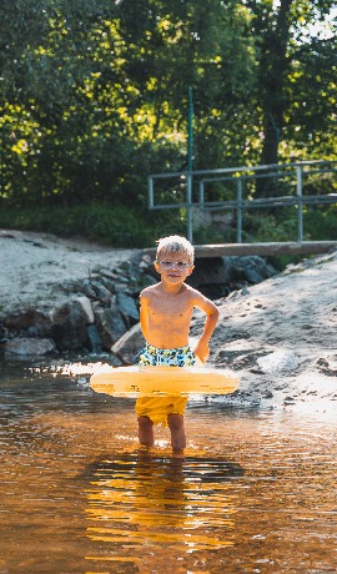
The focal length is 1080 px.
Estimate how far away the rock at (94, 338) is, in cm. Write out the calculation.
Edges: (91, 323), (97, 353)
Real span ≈ 41.4 cm
Apparent span = √((97 - 91)² + (353 - 323)²) = 31 px
Distance from the camera = focal length · real span / apparent span = 1080 · 41.4 / 31 = 1442.3 cm
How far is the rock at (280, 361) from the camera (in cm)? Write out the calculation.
Edges: (257, 364), (299, 358)
Real span ≈ 34.7 cm
Apparent span = √((299 - 257)² + (364 - 358)²) = 42 px
Distance from the camera = focal length · real span / apparent span = 1080 · 34.7 / 42 = 892.3 cm
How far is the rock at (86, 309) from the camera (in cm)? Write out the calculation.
Edges: (78, 296), (93, 323)
Real span ≈ 43.0 cm
Apparent span = √((93 - 78)² + (323 - 296)²) = 31 px
Distance from the camera = focal length · real span / apparent span = 1080 · 43.0 / 31 = 1498.1 cm
